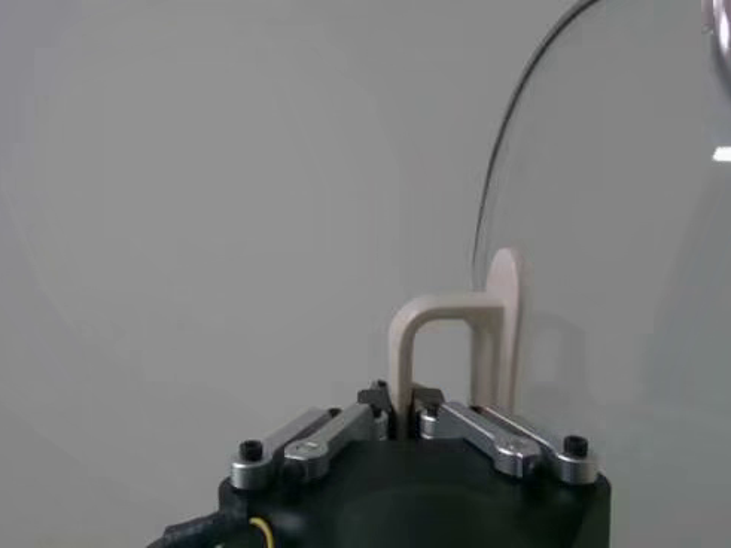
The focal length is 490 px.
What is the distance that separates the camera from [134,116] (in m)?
0.58

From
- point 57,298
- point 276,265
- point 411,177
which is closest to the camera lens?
point 411,177

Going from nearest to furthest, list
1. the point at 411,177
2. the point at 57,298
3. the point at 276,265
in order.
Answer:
the point at 411,177 → the point at 276,265 → the point at 57,298

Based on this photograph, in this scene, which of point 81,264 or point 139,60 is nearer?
point 139,60

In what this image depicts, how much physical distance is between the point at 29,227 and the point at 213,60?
0.32 m

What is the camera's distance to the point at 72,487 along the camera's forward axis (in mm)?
686

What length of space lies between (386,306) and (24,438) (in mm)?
556

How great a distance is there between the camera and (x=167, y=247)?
1.982 ft

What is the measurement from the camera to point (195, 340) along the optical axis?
24.19 inches

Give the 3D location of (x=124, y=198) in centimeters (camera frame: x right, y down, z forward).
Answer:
(-29.6, -9.2, 60.3)

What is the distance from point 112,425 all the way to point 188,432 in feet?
0.37

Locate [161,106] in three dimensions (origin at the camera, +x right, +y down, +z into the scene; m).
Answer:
(-0.240, -0.197, 0.577)

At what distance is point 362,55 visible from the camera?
1.720 feet

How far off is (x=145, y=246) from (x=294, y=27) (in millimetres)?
314

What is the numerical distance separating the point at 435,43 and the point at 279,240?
0.900ft

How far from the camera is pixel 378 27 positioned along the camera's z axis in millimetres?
516

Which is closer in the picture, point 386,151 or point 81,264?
point 386,151

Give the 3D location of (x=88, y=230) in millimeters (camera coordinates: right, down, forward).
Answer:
(-347, -55, 615)

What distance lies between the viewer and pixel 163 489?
65.8cm

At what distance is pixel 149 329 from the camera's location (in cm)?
62.6

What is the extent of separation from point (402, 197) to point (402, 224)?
3.0 centimetres

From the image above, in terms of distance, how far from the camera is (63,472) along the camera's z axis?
0.69 meters
